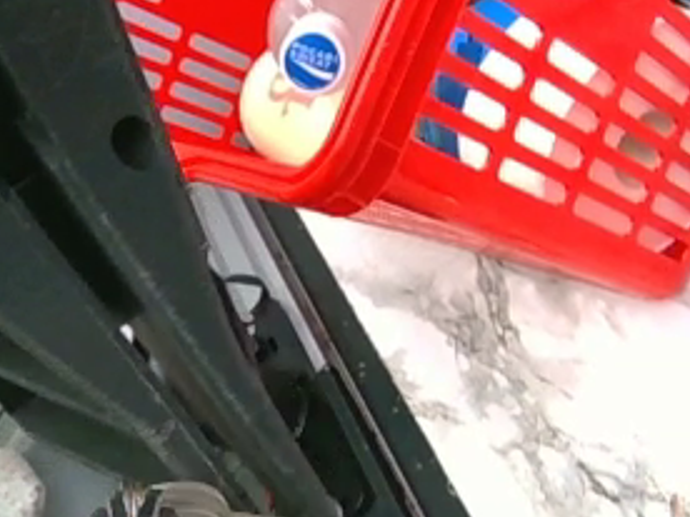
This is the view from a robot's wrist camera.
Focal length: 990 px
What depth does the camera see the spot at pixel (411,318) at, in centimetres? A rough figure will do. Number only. 62
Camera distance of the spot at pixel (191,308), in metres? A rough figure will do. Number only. 0.17
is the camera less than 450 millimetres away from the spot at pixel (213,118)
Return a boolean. False
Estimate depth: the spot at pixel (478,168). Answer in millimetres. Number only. 375
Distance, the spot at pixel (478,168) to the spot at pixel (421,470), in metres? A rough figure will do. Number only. 0.25
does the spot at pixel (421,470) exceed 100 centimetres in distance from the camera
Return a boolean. False
